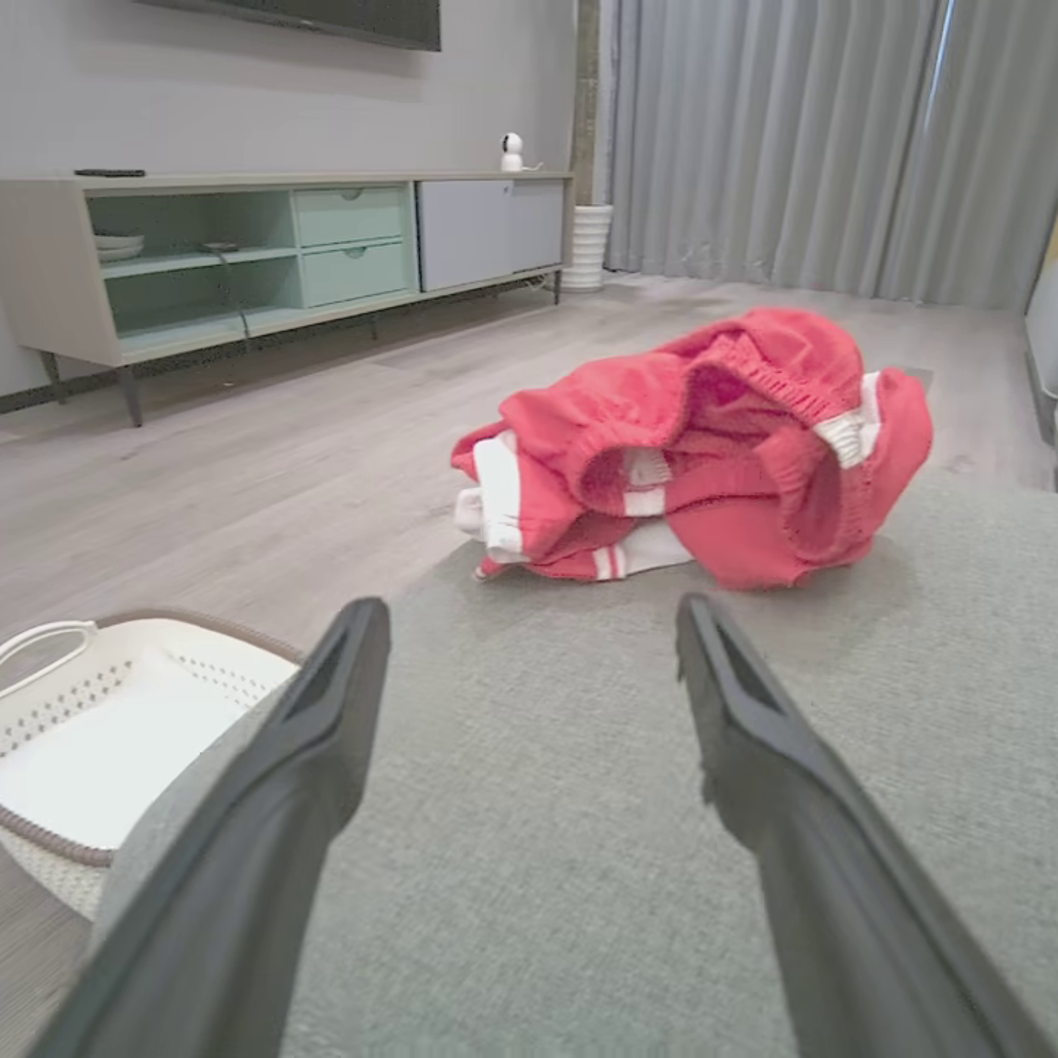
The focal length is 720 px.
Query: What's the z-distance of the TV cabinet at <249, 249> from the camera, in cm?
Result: 178 cm
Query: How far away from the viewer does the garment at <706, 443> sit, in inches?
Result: 13 in
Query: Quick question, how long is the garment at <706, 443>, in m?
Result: 0.21 m
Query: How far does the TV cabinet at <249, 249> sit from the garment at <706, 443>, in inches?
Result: 71 in
